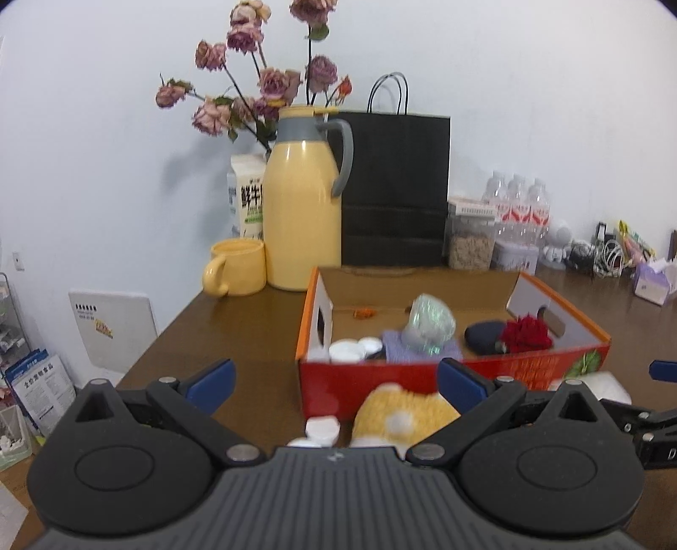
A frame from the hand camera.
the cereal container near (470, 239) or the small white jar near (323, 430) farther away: cereal container
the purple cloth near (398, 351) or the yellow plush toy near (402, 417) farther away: purple cloth
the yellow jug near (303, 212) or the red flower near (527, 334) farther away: yellow jug
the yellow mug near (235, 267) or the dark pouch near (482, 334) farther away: yellow mug
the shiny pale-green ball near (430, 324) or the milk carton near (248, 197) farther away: milk carton
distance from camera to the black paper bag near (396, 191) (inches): 24.3
